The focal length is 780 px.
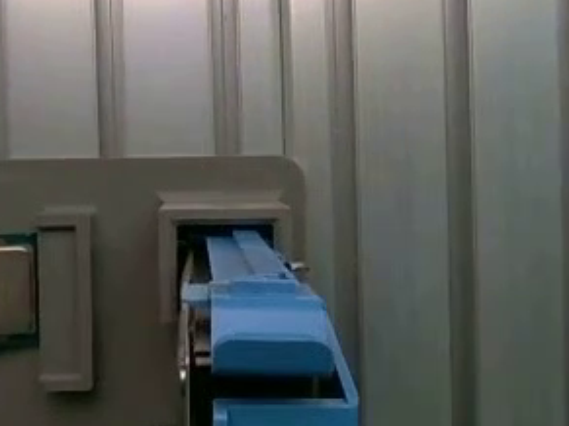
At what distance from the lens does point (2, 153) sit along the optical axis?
261 mm

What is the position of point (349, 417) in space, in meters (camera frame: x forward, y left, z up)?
(0.115, -0.009, -0.029)

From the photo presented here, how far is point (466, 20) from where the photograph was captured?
275 millimetres

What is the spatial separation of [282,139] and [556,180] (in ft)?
0.317

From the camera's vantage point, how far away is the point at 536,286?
28.3 centimetres

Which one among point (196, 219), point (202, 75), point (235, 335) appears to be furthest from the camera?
point (202, 75)

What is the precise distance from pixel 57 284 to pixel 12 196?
3.3cm

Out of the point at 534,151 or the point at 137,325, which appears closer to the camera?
the point at 137,325

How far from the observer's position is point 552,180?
0.923 feet

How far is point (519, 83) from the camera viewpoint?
0.277 meters

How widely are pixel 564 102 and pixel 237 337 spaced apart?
0.204 m

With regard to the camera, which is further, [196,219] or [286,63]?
[286,63]

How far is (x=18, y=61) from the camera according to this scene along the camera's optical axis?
0.846 feet

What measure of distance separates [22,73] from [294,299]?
170 mm

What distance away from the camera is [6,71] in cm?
25.9

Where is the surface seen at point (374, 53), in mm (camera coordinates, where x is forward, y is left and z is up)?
(271, -31, 55)

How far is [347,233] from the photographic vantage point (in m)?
0.275

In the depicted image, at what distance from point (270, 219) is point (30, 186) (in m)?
0.081

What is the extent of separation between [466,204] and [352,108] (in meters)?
0.052

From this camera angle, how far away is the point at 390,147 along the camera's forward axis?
0.274 metres

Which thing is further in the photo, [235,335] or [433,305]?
[433,305]

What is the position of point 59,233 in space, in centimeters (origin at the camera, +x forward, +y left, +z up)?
(24.9, 7.3, -0.7)

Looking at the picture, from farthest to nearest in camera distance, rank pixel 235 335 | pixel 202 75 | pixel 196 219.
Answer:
pixel 202 75 → pixel 196 219 → pixel 235 335
